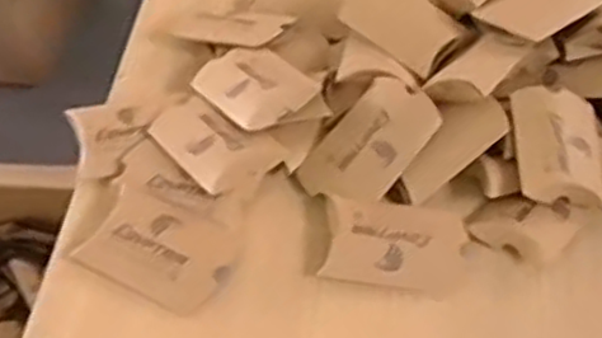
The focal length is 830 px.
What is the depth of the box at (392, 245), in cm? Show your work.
Opposite edges: (327, 221), (468, 241)
Real size ≈ 8.6 cm
Size in the image = √((468 - 327)² + (241 - 221)²) = 142 px
Distance = focal length · real size / size in the image = 830 · 8.6 / 142 = 50.3 cm
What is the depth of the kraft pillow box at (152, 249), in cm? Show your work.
Opposite edges: (104, 218), (217, 285)
Real size ≈ 7.9 cm
Size in the image = √((217 - 104)² + (285 - 218)²) = 131 px
Distance = focal length · real size / size in the image = 830 · 7.9 / 131 = 50.1 cm
